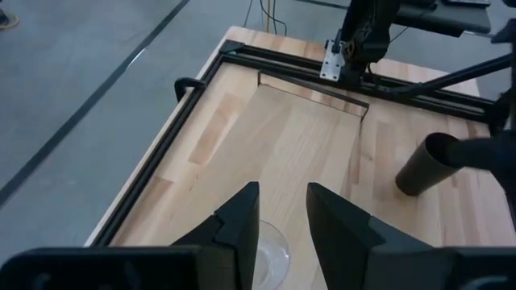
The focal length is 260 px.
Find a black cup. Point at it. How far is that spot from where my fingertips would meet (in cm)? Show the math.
Where the fingertips would meet: pixel (284, 193), depth: about 11.0 cm
Black cup: pixel (429, 167), depth: about 46.1 cm
Forward = object depth - fingertip depth = 46.1 - 11.0 = 35.1 cm
Right of the fingertips: about 29.1 cm
Down from the fingertips: about 1.8 cm
Distance = sqrt(forward^2 + right^2 + down^2) = sqrt(35.1^2 + 29.1^2 + 1.8^2) = 45.6 cm
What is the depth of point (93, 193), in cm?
142.4
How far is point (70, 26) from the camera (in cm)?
231.4
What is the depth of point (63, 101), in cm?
180.5
